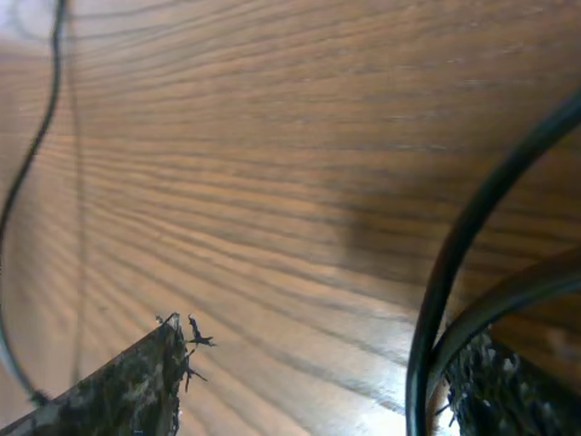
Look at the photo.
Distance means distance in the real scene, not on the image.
Input: how far away is the spot at pixel 165,244 from the spot at pixel 93,282
Roughly is fine. Reply in plain English.
Output: 3 inches
Input: What depth does the camera see the spot at pixel 332,343 at? Roughly is fine. Reply in plain English.
Output: I'd estimate 5 inches.
Input: Given 5.8 inches, is the spot at pixel 528,27 nearer the camera than that? (yes/no)
Output: Yes.
Input: Give me the depth of the spot at pixel 40,195. Roughly is fine. Reply in plain English.
Output: It's about 12 inches away.
Input: I'm wondering how far the spot at pixel 528,27 is from the spot at pixel 63,242. Roughly is fine. Reply in plain English.
Output: Somewhere around 12 inches.
Input: Looking at this photo, is the spot at pixel 309,52 farther from the camera than the spot at pixel 93,282? (yes/no)
Output: No.
Input: What distance is the spot at pixel 63,242 from the camera at? Roughly is fine. Reply in plain English.
Output: I'd say 11 inches.
Input: Give the depth of the spot at pixel 165,244 relative to the camera. Roughly is fine. Reply in plain English.
Output: 8 inches or so.
